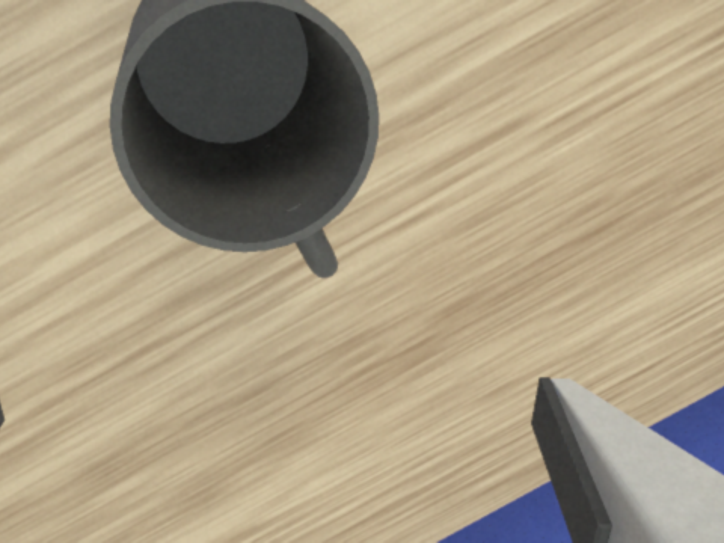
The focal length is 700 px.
Measured in 3D, the distance from the spot at pixel (424, 376) to the mug at (243, 122) is 17.4 centimeters.
The estimated depth of the mug at (243, 122) from the camera is 29.2 centimeters.
The distance between the camera and the spot at pixel (530, 166) comes out to 34.0 centimeters.
Between the spot at pixel (530, 166) and the spot at pixel (433, 471), the distance is 19.3 centimeters.
In camera coordinates, the spot at pixel (248, 288) has a depth of 33.3 centimeters.
The distance from the spot at pixel (130, 56) to the spot at pixel (248, 288) is 16.9 centimeters.
The spot at pixel (130, 56) has a depth from the camera of 17.6 centimeters.
The spot at pixel (115, 343) and the spot at pixel (94, 498) sit about 9.8 centimeters from each other.
